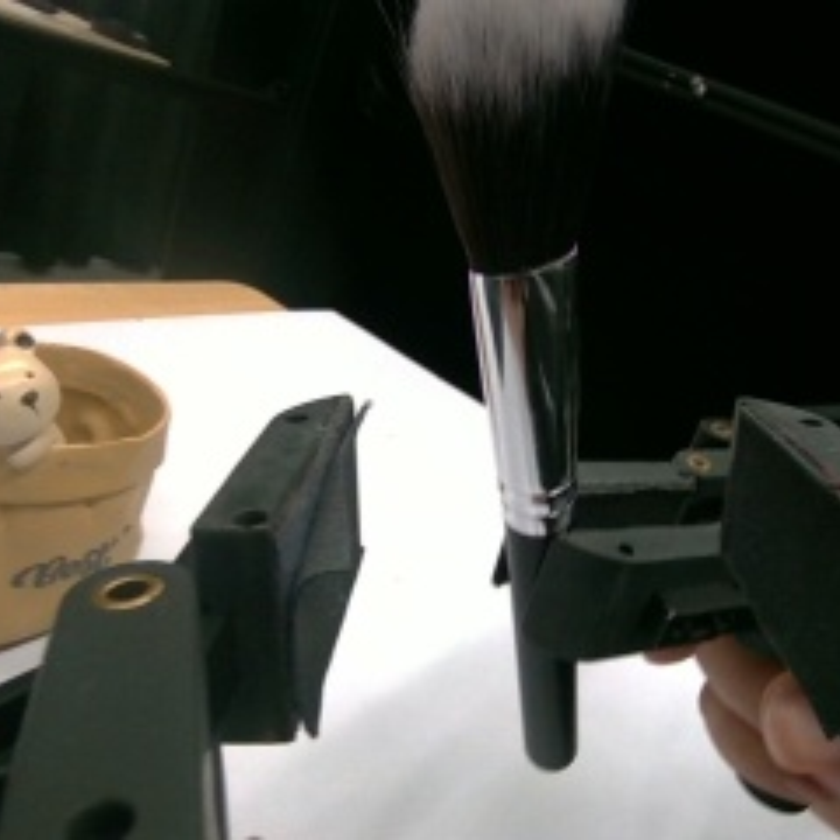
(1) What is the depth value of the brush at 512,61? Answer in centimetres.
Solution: About 8.2 cm.
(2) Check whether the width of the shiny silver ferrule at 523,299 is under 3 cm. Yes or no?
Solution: Yes.
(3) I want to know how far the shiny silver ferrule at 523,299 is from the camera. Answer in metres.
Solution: About 0.101 m.
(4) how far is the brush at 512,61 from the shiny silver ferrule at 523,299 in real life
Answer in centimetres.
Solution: About 3.0 cm.
